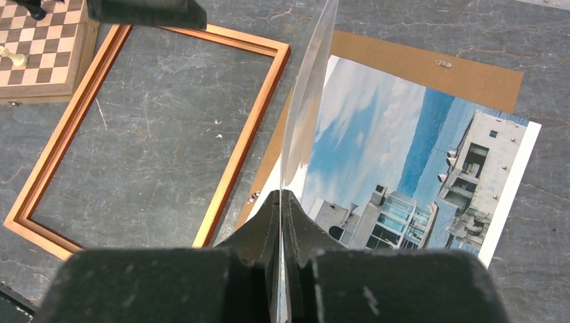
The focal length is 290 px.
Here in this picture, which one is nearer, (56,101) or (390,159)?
(390,159)

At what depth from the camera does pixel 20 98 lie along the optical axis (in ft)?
1.75

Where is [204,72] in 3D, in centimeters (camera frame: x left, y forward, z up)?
(13.4, 49.0, 15.3)

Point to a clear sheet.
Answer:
[309,108]

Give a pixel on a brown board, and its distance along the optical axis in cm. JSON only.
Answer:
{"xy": [430, 67], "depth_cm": 42.1}

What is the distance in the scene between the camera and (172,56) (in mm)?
510

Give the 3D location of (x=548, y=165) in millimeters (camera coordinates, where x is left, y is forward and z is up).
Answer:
(-337, 367, -3)

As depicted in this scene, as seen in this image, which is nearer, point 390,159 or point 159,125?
point 390,159

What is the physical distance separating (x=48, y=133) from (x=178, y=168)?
0.27 meters

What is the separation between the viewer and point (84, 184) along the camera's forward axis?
0.48 meters

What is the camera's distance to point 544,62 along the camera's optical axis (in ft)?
1.30

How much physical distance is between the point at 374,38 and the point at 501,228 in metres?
0.32

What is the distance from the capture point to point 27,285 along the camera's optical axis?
0.45 m

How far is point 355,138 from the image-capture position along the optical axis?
1.363 ft

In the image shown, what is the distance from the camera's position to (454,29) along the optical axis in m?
0.43

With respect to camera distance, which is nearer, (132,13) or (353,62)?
(132,13)

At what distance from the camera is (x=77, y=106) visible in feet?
1.65

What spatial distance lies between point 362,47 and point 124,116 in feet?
1.35

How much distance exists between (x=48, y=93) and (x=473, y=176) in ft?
2.27
